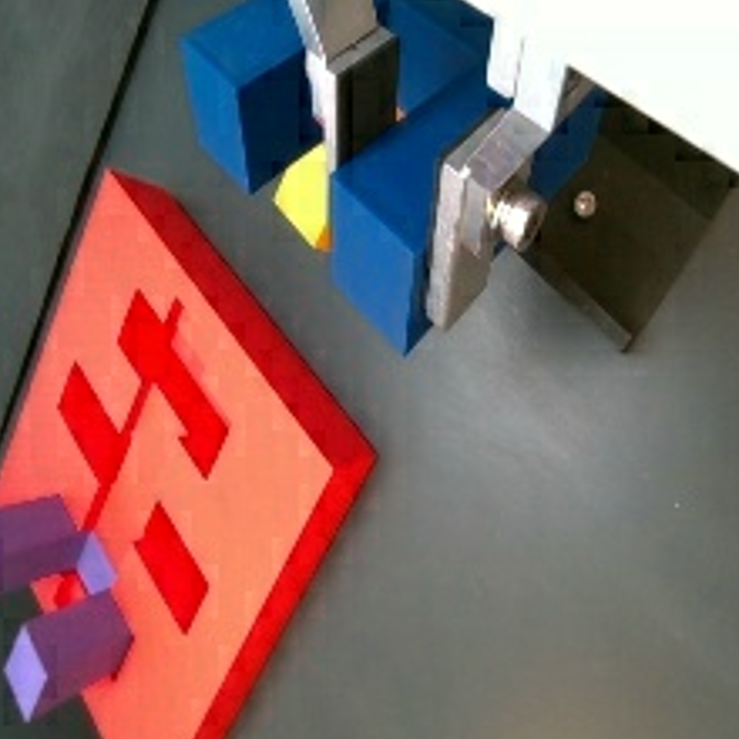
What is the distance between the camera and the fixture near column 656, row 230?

around 24.3 cm

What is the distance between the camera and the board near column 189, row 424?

around 34.2 cm

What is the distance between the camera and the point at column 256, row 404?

around 29.4 cm

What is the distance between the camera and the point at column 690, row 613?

around 24.4 cm

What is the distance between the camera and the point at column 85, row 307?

around 36.4 cm

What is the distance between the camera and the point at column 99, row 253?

around 35.8 cm

